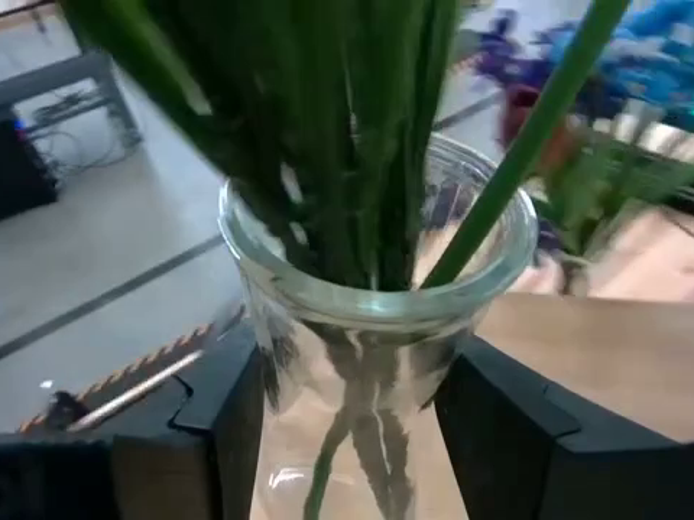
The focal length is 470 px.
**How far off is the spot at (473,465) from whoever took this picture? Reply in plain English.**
Along the camera's viewing axis, the spot at (473,465) is 3.3 inches out.

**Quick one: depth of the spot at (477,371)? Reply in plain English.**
The camera is separated from the spot at (477,371) by 3.2 inches.

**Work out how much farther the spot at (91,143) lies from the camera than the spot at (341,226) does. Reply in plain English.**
Relative to the camera, the spot at (91,143) is deeper than the spot at (341,226) by 106.7 inches.

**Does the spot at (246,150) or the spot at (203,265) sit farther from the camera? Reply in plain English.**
Between the spot at (246,150) and the spot at (203,265), the one lying at greater depth is the spot at (203,265).

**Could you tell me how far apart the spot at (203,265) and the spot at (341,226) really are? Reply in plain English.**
A string stretched from the spot at (203,265) to the spot at (341,226) would measure 76.7 inches.

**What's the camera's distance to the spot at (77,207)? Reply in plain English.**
The picture puts the spot at (77,207) at a depth of 92.3 inches.

